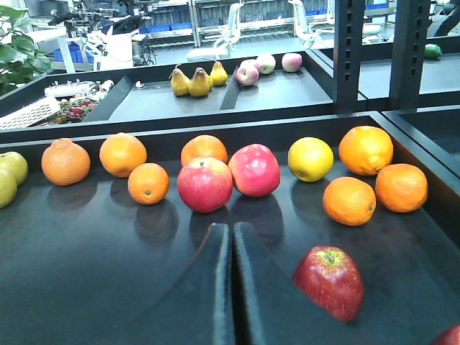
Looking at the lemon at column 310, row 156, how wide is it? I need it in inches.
approx. 3 in
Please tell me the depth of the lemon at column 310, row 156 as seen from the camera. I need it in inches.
approx. 25 in
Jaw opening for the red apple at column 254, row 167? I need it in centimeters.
approx. 8 cm
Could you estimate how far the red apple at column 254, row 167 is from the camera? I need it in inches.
approx. 23 in
